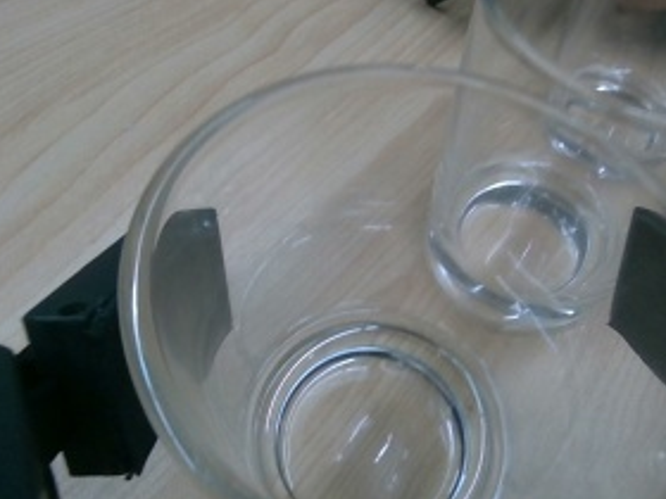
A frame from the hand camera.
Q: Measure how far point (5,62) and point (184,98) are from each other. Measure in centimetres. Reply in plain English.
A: roughly 7.0 cm
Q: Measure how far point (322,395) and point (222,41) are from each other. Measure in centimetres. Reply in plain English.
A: roughly 16.6 cm
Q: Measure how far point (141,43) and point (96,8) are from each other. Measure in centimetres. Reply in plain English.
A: roughly 3.4 cm
